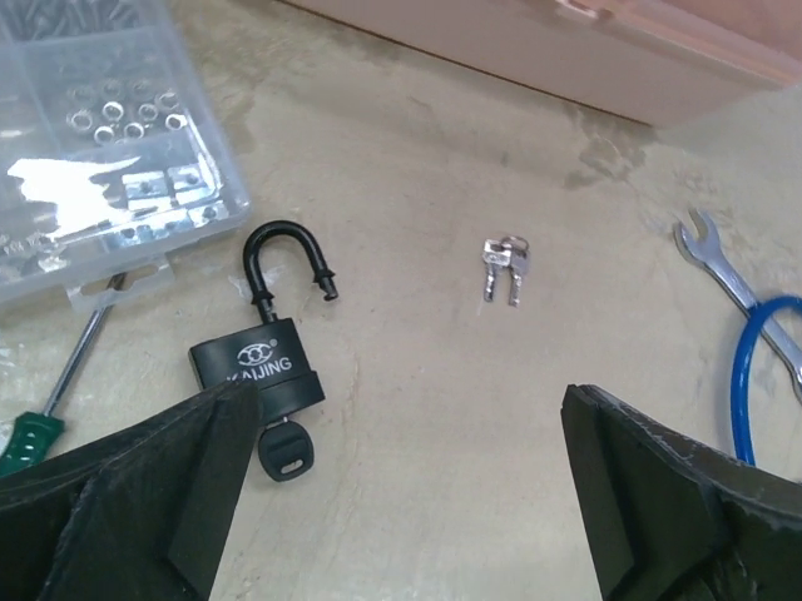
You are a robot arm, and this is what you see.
The key at [494, 256] doesn't move. Which way, right or left, does the green screwdriver at [36, 426] need to travel in the image to reach it?
right
relative to the wrench at [701, 247], is the black padlock at [258, 356] left or right in the picture?
left
From the camera's viewpoint, does the wrench at [701, 247] sit closer or farther than the green screwdriver at [36, 426]?
farther
Assuming the key at [494, 256] stays put, should the green screwdriver at [36, 426] be carried down or up in the picture to reach it?
up
From the camera's point of view, does the key at [494, 256] need to move closer or farther to get to the green screwdriver at [36, 426]?
closer
If the robot picked up the black padlock at [258, 356] and set it down at the wrench at [701, 247], would the object move farther from the camera or closer to the camera?
farther
